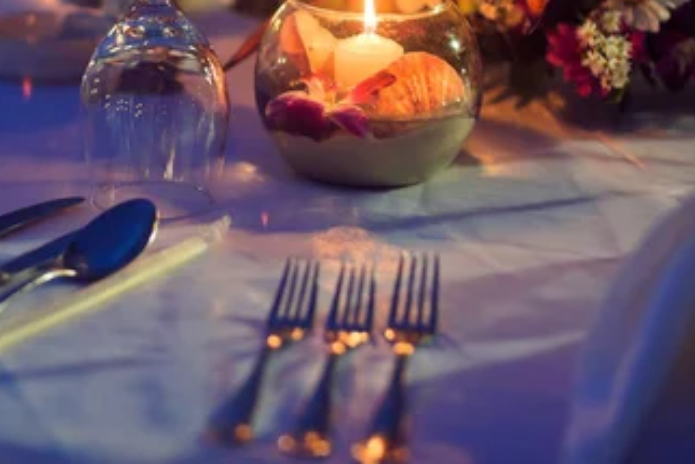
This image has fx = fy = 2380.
The range from the camera to the upside-down wine glass at (154, 67) is 1174 mm.
Seen from the camera, the small candle holder at (368, 83) lies at a depth of 1146 mm.
